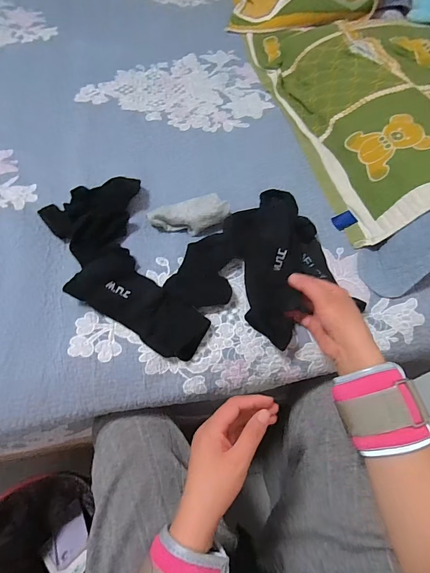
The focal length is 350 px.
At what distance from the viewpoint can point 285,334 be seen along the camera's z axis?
451 millimetres

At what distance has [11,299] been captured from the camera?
472 mm

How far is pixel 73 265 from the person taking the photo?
1.648 ft

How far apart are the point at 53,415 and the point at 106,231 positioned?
26.3 centimetres

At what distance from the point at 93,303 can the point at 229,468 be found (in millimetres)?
268

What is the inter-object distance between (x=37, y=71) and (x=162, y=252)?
1.841 feet

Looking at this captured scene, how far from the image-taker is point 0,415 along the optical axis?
43.6 centimetres

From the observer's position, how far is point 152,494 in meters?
0.44

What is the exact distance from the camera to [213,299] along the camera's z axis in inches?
19.14

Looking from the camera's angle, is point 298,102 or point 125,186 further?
point 298,102

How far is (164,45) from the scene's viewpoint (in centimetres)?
83.1

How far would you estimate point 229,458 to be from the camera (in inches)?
13.14

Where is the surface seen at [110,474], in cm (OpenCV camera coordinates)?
(-13.6, 24.4, 44.8)

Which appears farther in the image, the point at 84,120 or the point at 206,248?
the point at 84,120

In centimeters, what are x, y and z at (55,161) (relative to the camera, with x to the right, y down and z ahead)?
(-28.5, -22.4, 61.7)

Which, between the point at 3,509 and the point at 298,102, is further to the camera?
the point at 298,102

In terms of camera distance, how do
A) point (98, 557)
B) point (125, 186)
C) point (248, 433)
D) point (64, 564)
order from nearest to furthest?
point (248, 433) < point (98, 557) < point (125, 186) < point (64, 564)

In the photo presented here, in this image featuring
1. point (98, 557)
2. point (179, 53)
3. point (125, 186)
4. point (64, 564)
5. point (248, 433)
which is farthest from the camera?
point (179, 53)

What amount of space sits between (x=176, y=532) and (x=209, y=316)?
0.25 metres

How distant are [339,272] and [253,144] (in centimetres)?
31.5

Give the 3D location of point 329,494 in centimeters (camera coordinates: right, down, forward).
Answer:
(15.3, 27.8, 46.3)

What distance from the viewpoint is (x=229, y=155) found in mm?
657

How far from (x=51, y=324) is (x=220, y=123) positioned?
507mm
